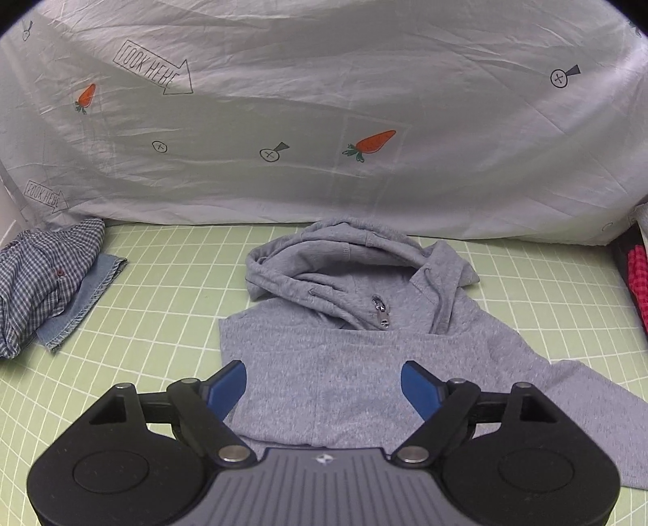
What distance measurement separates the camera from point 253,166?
1.300 feet

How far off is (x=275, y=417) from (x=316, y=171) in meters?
0.312

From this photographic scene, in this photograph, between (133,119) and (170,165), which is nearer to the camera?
(133,119)

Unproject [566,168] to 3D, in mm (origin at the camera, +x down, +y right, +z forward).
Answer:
(-173, 334, 286)

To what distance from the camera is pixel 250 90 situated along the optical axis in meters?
0.286

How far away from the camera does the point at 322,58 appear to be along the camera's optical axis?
251mm

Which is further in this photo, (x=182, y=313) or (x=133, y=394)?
(x=182, y=313)

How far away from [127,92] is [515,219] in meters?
0.602

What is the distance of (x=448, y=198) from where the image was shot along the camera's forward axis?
38.6cm

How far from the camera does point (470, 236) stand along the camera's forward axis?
1.383ft

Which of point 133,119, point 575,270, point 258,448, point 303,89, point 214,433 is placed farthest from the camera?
point 575,270

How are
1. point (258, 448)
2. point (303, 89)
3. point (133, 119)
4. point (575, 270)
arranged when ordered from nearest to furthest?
point (258, 448)
point (303, 89)
point (133, 119)
point (575, 270)

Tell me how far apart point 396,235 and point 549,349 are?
25.2 centimetres

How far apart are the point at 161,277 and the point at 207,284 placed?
8.6 centimetres

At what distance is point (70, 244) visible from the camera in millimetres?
413

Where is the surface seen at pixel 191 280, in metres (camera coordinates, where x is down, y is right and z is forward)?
(-0.020, -0.188, 0.399)

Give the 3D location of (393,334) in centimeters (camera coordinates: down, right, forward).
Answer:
(4.2, 7.3, 30.6)

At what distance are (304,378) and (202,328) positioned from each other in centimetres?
14.7

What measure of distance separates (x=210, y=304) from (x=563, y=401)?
453 mm

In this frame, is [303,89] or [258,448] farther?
[303,89]

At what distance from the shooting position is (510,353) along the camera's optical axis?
286 mm

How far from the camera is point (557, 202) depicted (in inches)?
12.93

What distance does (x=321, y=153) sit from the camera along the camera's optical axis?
36.0 cm
